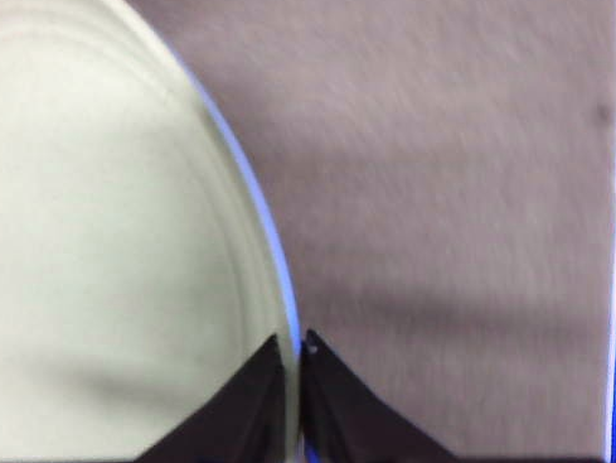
Taking the point at (131, 136) as the reference, how far behind it is the point at (228, 52) in depth? approx. 20.1 cm
distance the point at (86, 123) and the point at (228, 52) approx. 21.2 cm
Compute the depth of the point at (86, 123) in camera coordinates. approx. 15.4 cm
